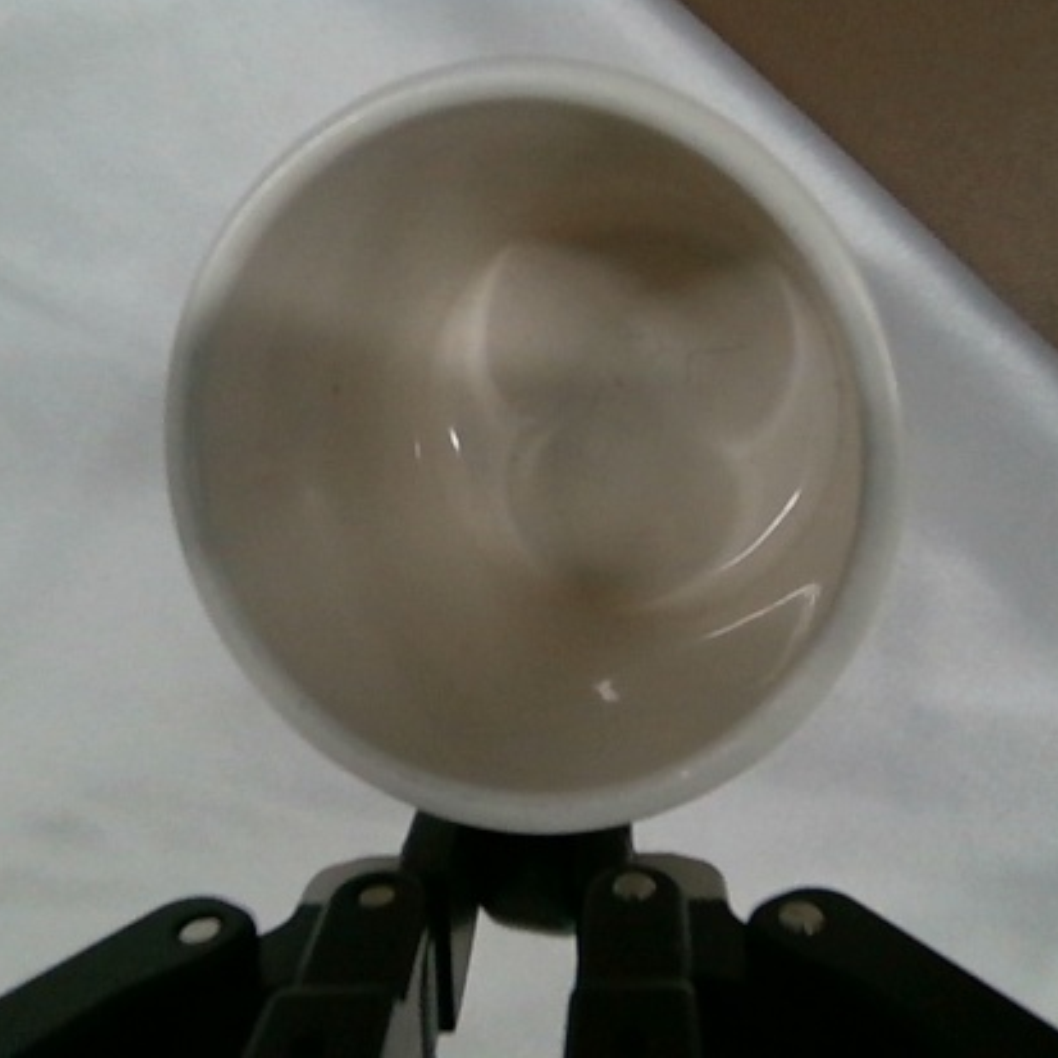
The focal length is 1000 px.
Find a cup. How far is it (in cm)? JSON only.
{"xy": [534, 429], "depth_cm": 19.6}
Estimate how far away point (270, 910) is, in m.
0.30
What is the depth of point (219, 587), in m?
0.12
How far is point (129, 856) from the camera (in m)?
0.30
